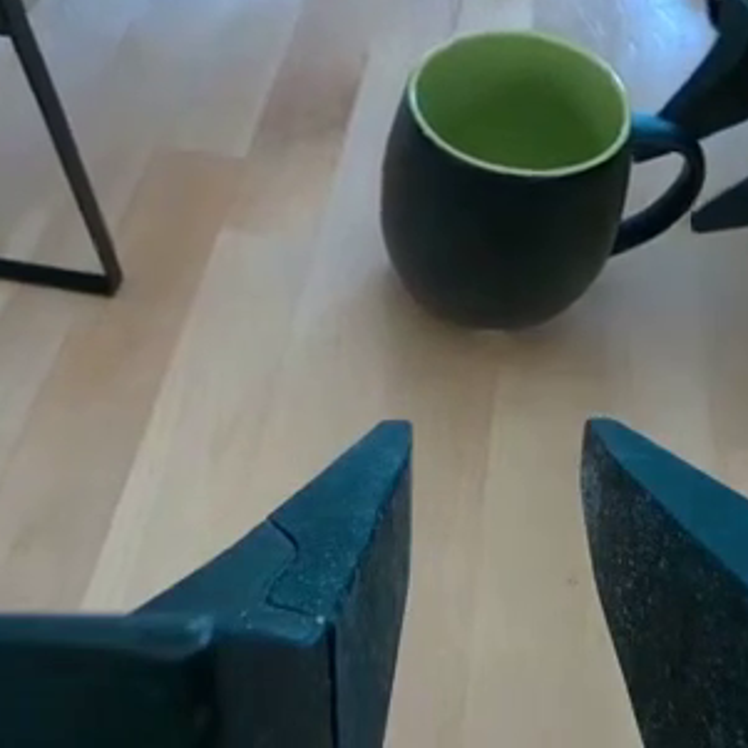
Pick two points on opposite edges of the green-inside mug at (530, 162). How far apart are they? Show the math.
Actual size ~ 11.9 cm
Edges: (413, 294), (612, 71)
Size in pixels = sqrt((612 - 413)**2 + (294 - 71)**2) = 299 px
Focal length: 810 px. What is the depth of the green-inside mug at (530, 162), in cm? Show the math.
Distance = focal length * actual size / size in pixels = 810 * 11.9 / 299 = 32.2 cm
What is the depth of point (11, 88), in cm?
43.7
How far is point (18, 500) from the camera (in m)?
0.308
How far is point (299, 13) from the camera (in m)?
0.496
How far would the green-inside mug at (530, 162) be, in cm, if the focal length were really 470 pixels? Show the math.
Distance = focal length * actual size / size in pixels = 470 * 11.9 / 299 = 18.7 cm
